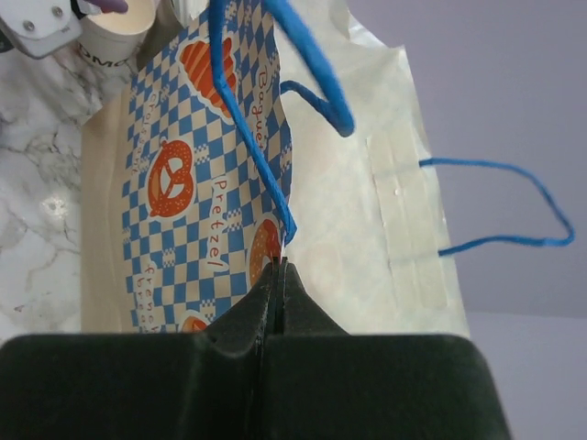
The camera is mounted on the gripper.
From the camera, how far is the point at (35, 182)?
16.9 inches.
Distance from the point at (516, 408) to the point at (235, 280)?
20.5 inches.
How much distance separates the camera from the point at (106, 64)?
18.7 inches.
